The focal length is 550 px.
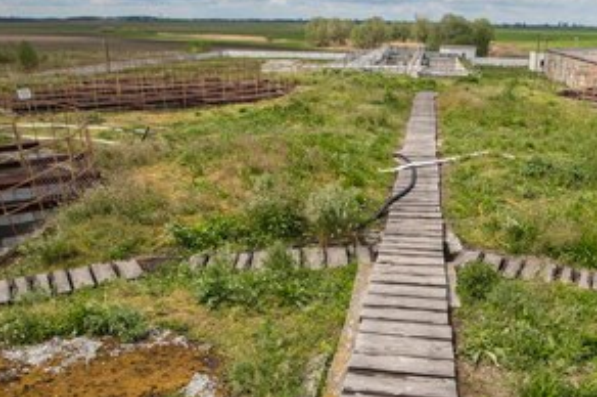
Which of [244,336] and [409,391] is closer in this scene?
[409,391]

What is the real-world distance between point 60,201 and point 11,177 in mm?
2833

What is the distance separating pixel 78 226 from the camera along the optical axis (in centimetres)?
1307

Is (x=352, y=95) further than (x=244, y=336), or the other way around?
(x=352, y=95)

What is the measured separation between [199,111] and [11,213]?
746 inches

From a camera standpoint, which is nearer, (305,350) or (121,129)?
(305,350)

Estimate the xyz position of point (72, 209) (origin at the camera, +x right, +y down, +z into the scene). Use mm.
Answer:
(-4941, 356, 13782)

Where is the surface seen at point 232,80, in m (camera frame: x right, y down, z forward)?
(-4.13, -7.87, 40.92)

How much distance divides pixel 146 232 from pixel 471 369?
26.8 feet

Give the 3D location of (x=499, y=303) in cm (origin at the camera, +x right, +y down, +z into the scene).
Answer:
(304, 158, 781)

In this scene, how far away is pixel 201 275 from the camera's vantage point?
10.1 metres

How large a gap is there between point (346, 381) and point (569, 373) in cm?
278

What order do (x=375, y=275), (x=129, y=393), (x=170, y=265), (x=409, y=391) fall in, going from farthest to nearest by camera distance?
(x=170, y=265) → (x=375, y=275) → (x=129, y=393) → (x=409, y=391)

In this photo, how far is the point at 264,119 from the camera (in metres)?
25.5

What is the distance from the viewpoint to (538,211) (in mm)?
11594

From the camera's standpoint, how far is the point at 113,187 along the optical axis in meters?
14.6

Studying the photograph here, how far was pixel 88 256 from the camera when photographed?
11.8 m

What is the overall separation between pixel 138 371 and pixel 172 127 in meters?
21.1

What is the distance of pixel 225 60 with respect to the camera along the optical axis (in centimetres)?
7864

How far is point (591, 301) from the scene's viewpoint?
7951 millimetres

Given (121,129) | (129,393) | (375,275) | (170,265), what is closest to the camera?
(129,393)

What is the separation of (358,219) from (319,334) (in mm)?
3450

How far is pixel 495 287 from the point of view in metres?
8.18
